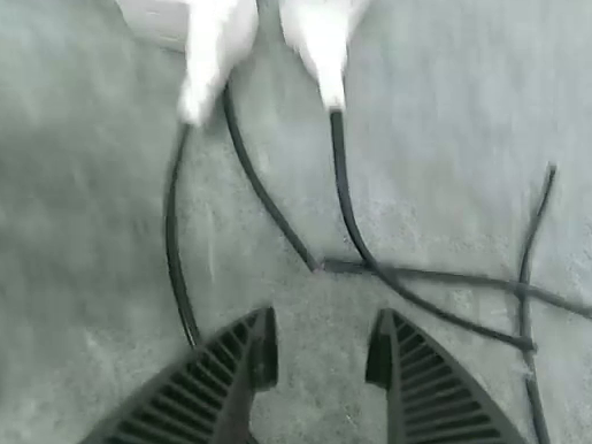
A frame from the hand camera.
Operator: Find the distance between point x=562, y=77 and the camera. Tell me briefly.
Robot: 26.6 centimetres, roughly.
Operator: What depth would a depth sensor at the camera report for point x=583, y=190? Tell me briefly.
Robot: 23.8 centimetres or so.
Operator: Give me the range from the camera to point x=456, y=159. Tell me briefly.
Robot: Estimated at 22.1 centimetres.
